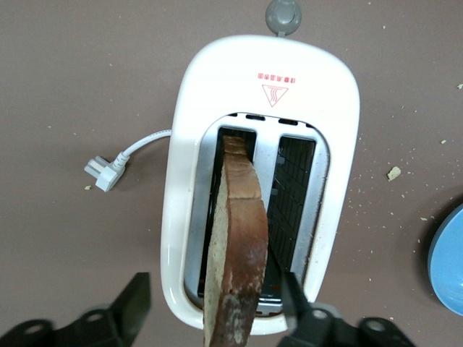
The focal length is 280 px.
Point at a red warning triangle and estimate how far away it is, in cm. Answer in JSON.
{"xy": [273, 92], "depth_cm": 17.6}
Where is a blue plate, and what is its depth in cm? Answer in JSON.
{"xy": [445, 252], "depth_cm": 39.1}
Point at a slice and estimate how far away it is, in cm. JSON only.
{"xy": [236, 256], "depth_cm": 12.2}
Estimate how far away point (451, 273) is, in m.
0.40
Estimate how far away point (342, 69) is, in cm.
18.3
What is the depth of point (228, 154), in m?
0.20
